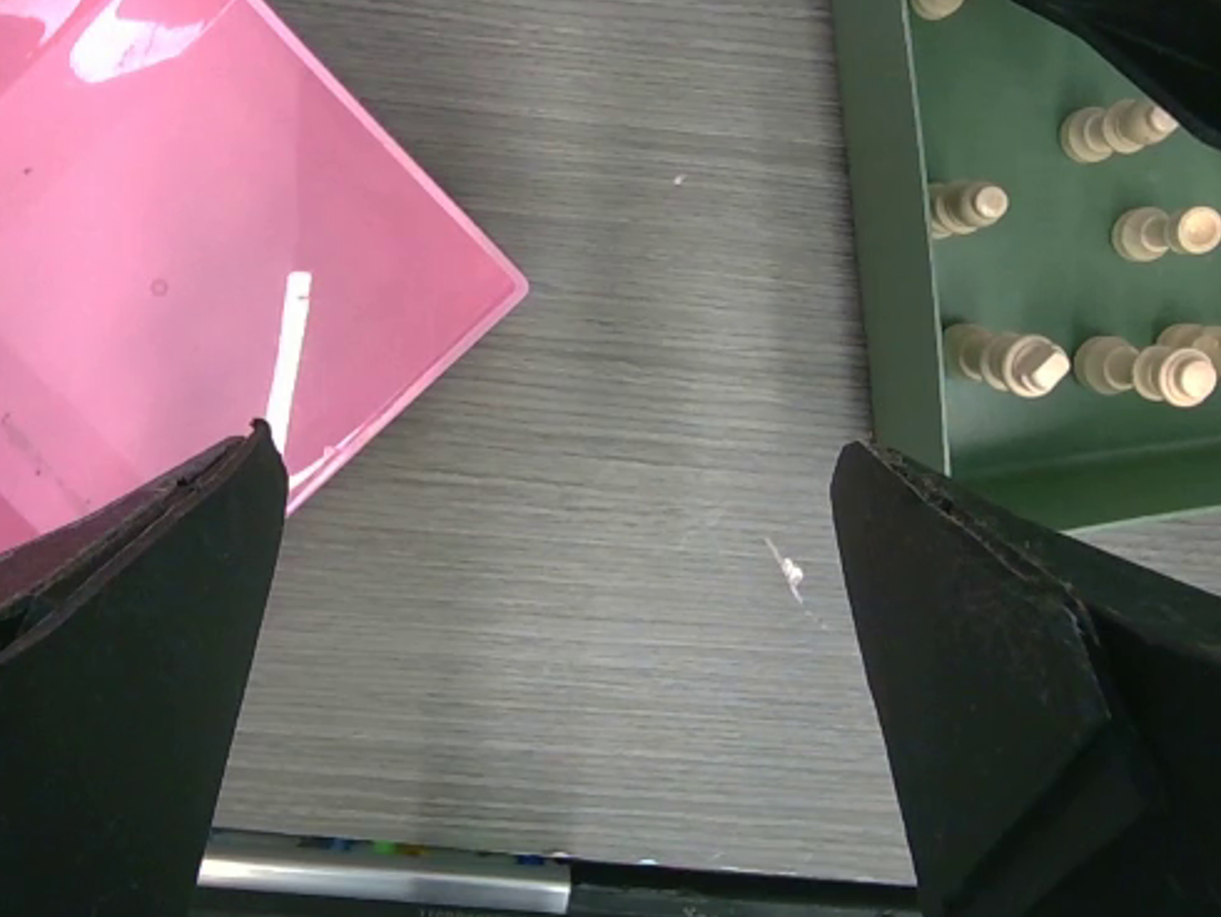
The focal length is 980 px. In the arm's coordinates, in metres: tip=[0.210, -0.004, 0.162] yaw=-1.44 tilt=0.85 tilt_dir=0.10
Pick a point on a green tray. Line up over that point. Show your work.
Green tray: at (963, 98)
Where the gripper would land: (552, 387)
Error right in the image: about 0.124 m
Error up in the image: about 0.088 m
Image right, in the arm's axes = (cos(yaw), sin(yaw)) = (cos(-1.44), sin(-1.44)) = (0.130, -0.991)
Image up, in the arm's axes = (-sin(yaw), cos(yaw)) = (0.991, 0.130)
Move = error right * image right + error up * image up = 0.124 * (0.130, -0.991) + 0.088 * (0.991, 0.130) = (0.103, -0.111) m
New position = tip + move = (0.210, -0.004) + (0.103, -0.111) = (0.313, -0.115) m
Length of the move = sqrt(0.103^2 + (-0.111)^2) = 0.151 m
Lined up before moving (within 0.02 m)? 0.151 >= 0.02, so no
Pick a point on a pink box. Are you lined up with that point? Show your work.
Pink box: at (98, 225)
Where the gripper would land: (552, 387)
Error right in the image: about -0.131 m
Error up in the image: about 0.048 m
Image right, in the arm's axes = (cos(yaw), sin(yaw)) = (cos(-1.44), sin(-1.44)) = (0.130, -0.991)
Image up, in the arm's axes = (-sin(yaw), cos(yaw)) = (0.991, 0.130)
Move = error right * image right + error up * image up = -0.131 * (0.130, -0.991) + 0.048 * (0.991, 0.130) = (0.031, 0.136) m
New position = tip + move = (0.210, -0.004) + (0.031, 0.136) = (0.241, 0.132) m
Length of the move = sqrt(0.031^2 + 0.136^2) = 0.139 m
Lined up (within 0.02 m)? 0.139 >= 0.02, so no
